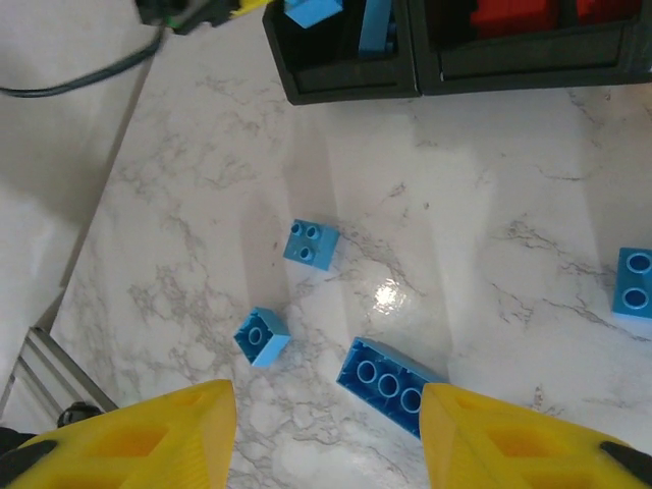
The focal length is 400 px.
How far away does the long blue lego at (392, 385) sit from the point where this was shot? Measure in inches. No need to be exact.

9 in

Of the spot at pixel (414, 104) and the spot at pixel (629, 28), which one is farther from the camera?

the spot at pixel (414, 104)

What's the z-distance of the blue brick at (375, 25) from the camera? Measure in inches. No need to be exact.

11 in

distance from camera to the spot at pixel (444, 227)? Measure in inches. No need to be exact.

10 in

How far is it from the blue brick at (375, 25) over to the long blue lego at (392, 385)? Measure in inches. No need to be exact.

10 in

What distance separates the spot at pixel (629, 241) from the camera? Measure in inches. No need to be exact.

8 in

